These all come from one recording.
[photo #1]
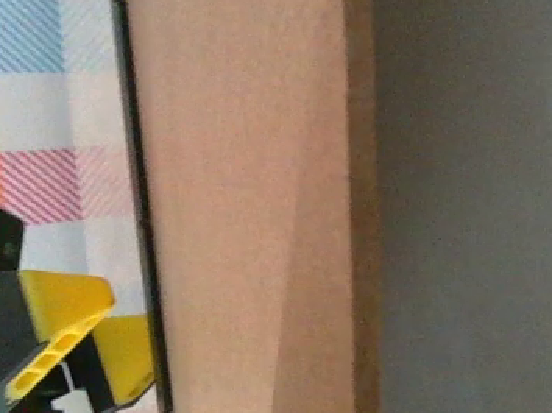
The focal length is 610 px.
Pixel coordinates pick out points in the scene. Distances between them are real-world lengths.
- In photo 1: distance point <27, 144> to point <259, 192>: 706 mm.
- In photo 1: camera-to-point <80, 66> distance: 588 mm.
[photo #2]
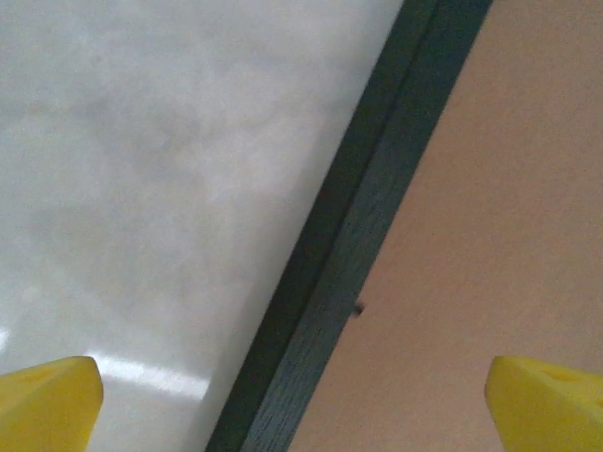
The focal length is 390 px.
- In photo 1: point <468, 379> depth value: 155 mm.
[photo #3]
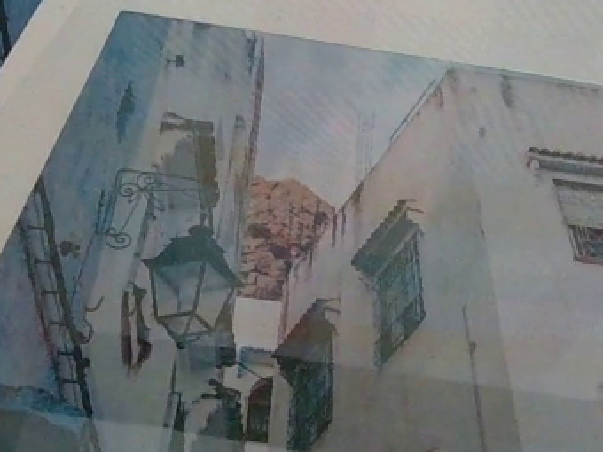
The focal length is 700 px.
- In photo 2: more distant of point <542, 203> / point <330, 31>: Point <542, 203>.
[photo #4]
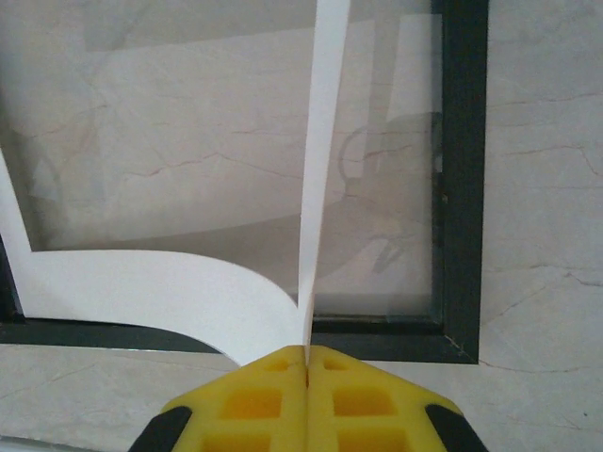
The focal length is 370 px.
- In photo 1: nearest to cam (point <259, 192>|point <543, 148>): Point <259, 192>.
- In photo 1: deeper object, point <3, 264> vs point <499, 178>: Point <3, 264>.
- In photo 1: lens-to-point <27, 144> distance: 730 mm.
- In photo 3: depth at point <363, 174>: 181 mm.
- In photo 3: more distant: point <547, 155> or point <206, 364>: Point <547, 155>.
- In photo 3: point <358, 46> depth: 206 mm.
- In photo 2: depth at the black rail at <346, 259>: 133 mm.
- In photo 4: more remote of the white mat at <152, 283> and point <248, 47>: The white mat at <152, 283>.
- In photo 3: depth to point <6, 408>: 143 mm.
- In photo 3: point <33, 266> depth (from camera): 161 mm.
